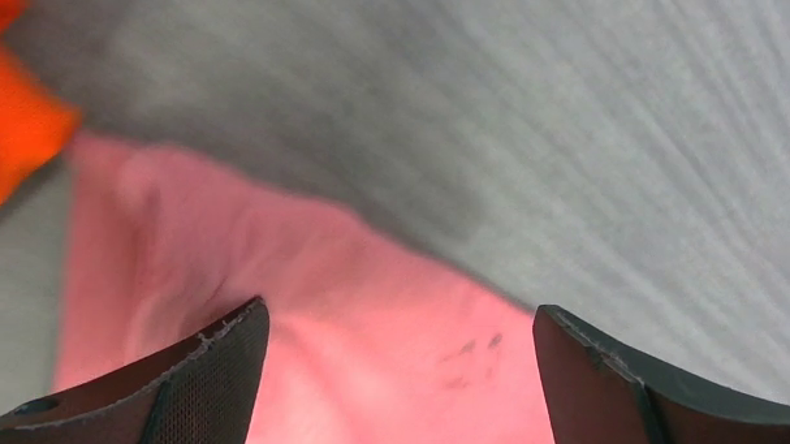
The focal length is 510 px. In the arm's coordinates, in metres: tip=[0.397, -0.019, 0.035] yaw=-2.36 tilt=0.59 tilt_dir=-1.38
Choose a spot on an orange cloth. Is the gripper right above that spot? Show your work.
Orange cloth: pixel (38, 124)
Where the gripper would land: (382, 282)
Offset right in the picture: about -0.077 m
Offset up in the picture: about 0.058 m
Picture right, in the arm's axes = (cos(yaw), sin(yaw)) = (cos(-2.36), sin(-2.36)) = (-0.710, -0.704)
Picture up, in the arm's axes = (-sin(yaw), cos(yaw)) = (0.704, -0.710)
Move = offset right * picture right + offset up * picture up = -0.077 * (-0.710, -0.704) + 0.058 * (0.704, -0.710) = (0.096, 0.013) m
New position = tip + move = (0.397, -0.019) + (0.096, 0.013) = (0.493, -0.006) m
Length of the move = sqrt(0.096^2 + 0.013^2) = 0.097 m
Lined up (within 0.02 m)? 0.097 >= 0.02, so no
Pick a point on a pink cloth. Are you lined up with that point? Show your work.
Pink cloth: pixel (398, 442)
Where the gripper would land: (382, 282)
Offset right in the picture: about 0.006 m
Offset up in the picture: about -0.071 m
Picture right, in the arm's axes = (cos(yaw), sin(yaw)) = (cos(-2.36), sin(-2.36)) = (-0.710, -0.704)
Picture up, in the arm's axes = (-sin(yaw), cos(yaw)) = (0.704, -0.710)
Move = offset right * picture right + offset up * picture up = 0.006 * (-0.710, -0.704) + (-0.071) * (0.704, -0.710) = (-0.054, 0.046) m
New position = tip + move = (0.397, -0.019) + (-0.054, 0.046) = (0.343, 0.027) m
Length of the move = sqrt((-0.054)^2 + 0.046^2) = 0.071 m
Lined up (within 0.02 m)? 0.071 >= 0.02, so no
